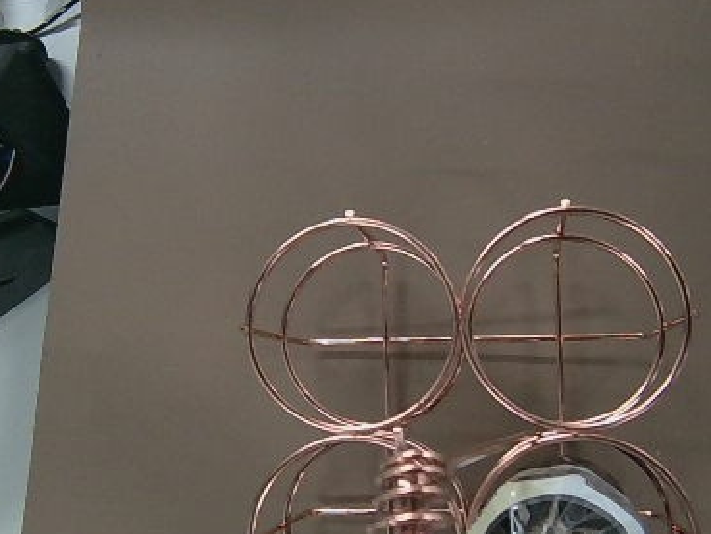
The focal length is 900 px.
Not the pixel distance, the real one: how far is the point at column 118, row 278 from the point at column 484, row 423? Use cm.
21.5 centimetres
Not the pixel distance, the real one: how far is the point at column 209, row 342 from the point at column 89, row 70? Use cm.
17.1 centimetres
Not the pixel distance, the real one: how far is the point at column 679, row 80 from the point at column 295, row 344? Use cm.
24.8 centimetres
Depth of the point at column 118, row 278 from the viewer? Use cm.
49.6 centimetres
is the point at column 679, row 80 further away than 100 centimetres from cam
no
